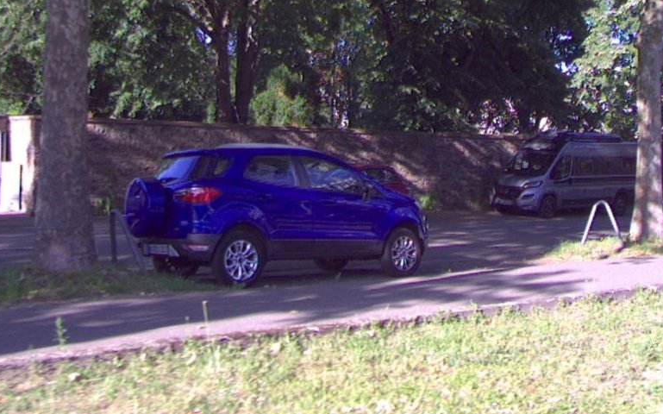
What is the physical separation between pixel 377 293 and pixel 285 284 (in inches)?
49.4

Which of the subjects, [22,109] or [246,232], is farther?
[22,109]

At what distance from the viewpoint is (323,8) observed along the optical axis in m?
36.7

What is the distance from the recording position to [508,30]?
103 ft

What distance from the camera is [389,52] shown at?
2960 cm

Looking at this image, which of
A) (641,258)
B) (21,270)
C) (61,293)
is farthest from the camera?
(641,258)

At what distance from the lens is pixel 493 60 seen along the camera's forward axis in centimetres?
3094

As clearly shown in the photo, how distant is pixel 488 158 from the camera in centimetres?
2909

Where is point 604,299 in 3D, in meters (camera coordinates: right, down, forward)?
(2.49, 0.81, 7.93)

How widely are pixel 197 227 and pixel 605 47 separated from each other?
5156 centimetres

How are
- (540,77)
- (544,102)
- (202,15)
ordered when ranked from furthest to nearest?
(544,102)
(540,77)
(202,15)

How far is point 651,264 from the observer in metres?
11.2

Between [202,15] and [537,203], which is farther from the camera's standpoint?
[537,203]

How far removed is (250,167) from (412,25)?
17.5 m

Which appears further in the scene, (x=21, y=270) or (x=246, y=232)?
(x=246, y=232)

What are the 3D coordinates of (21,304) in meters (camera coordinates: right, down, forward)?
(-2.71, 0.82, 7.49)

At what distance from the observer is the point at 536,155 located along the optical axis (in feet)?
96.6

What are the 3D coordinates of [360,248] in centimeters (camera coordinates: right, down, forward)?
(37, 50, 1092)

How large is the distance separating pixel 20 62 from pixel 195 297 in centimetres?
1971

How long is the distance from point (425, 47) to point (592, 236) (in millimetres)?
14365

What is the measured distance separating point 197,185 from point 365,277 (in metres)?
2.63

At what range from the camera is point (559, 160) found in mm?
27328

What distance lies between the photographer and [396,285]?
9008mm
